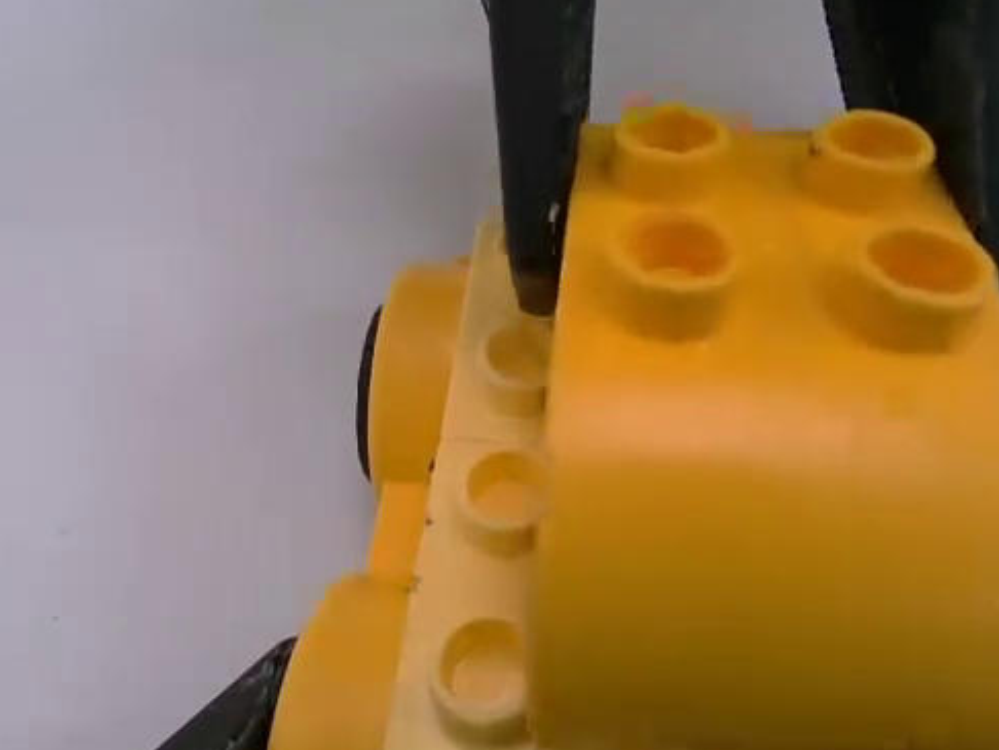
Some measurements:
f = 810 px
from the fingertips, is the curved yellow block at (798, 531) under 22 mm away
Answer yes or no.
no

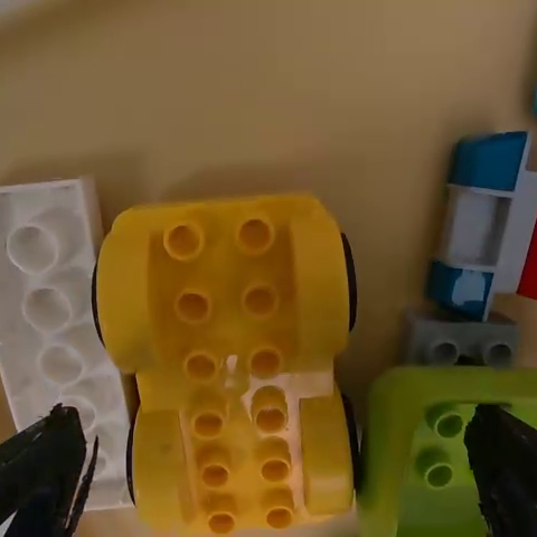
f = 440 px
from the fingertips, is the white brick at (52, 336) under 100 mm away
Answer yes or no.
yes

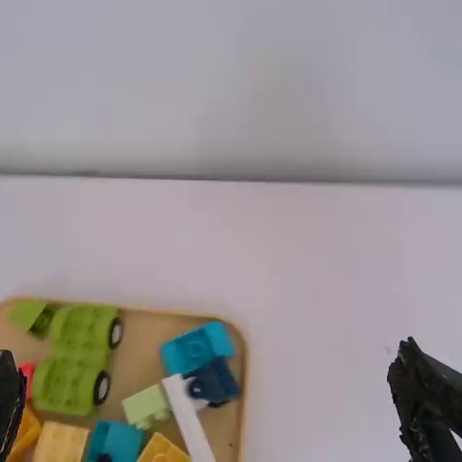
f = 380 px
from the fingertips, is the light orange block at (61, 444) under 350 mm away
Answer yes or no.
yes

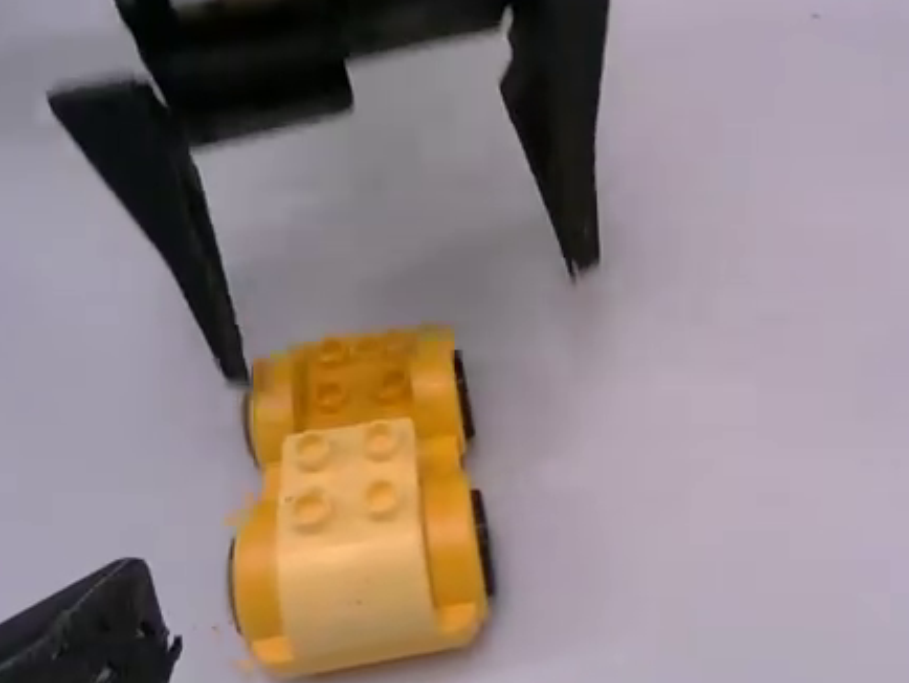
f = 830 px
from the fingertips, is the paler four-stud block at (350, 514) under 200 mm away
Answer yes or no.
yes

